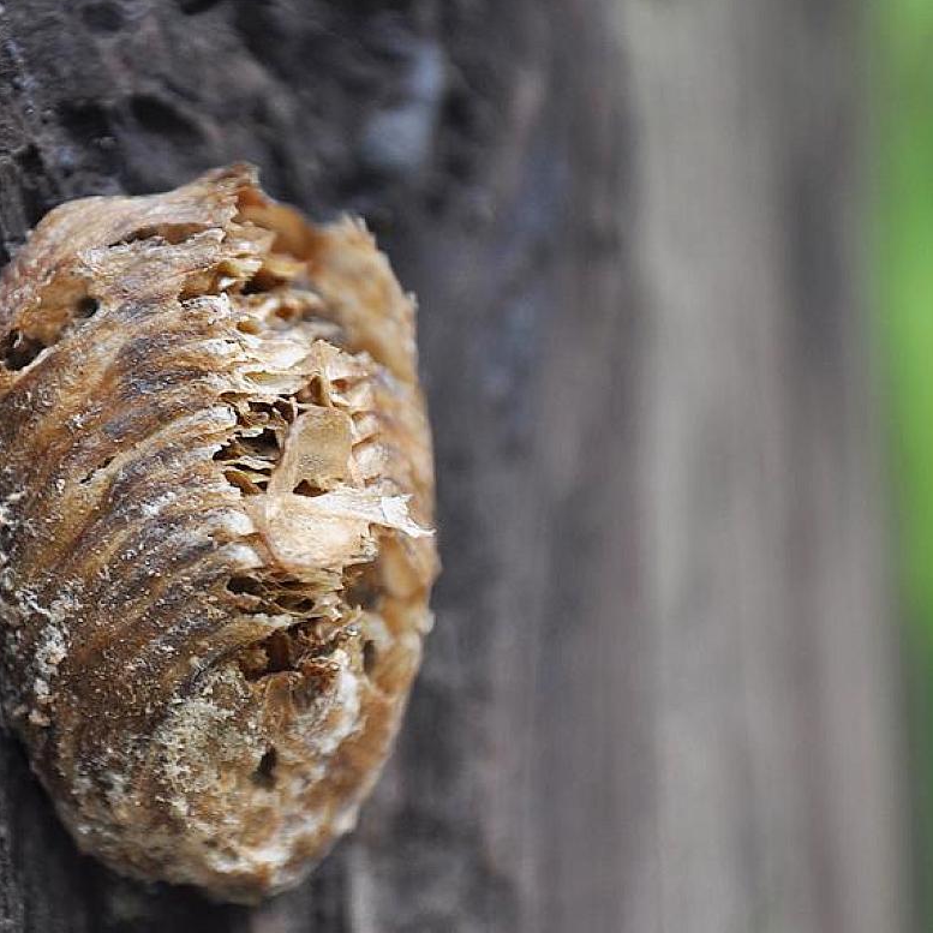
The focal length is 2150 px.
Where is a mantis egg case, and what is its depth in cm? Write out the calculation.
Pixel: (201, 522)
Endpoints: (183, 189), (223, 897)
Apparent size = √((223 - 183)² + (897 - 189)²) = 709 px
Real size ≈ 2.4 cm
Depth = focal length · real size / apparent size = 2150 · 2.4 / 709 = 7.3 cm
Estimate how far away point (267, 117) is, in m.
0.087
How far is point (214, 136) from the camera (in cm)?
8.4
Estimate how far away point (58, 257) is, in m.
0.074
